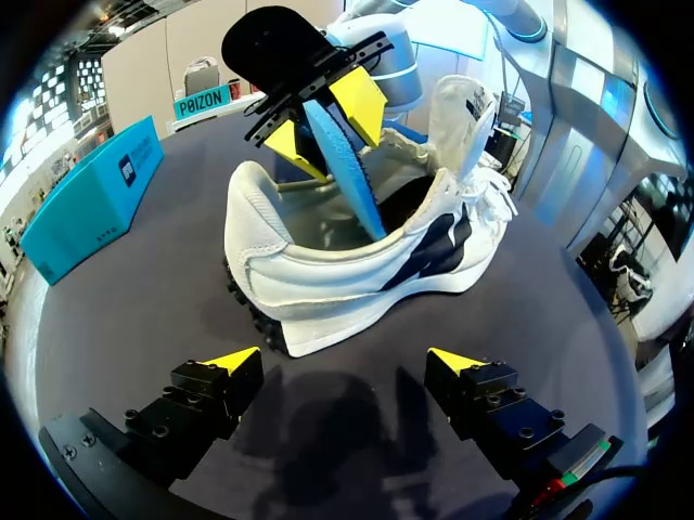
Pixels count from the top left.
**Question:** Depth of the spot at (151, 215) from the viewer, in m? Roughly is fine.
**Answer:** 0.27 meters

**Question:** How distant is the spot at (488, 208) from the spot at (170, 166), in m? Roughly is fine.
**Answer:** 0.60 meters

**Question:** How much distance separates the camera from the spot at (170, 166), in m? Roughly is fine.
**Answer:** 0.38 meters

